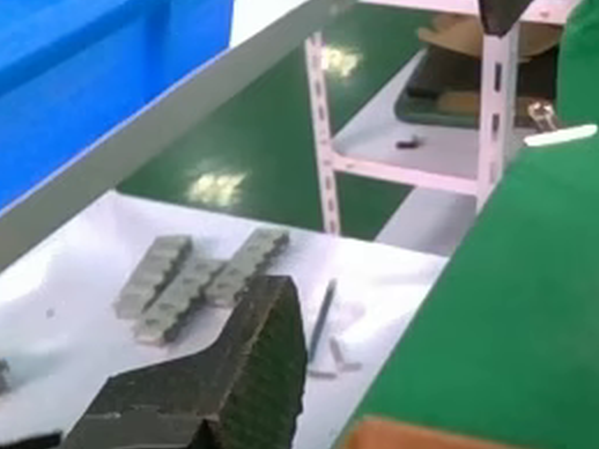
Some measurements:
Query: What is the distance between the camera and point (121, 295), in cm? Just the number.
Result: 95.0
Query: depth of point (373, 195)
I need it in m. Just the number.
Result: 2.250
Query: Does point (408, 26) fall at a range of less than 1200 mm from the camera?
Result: no
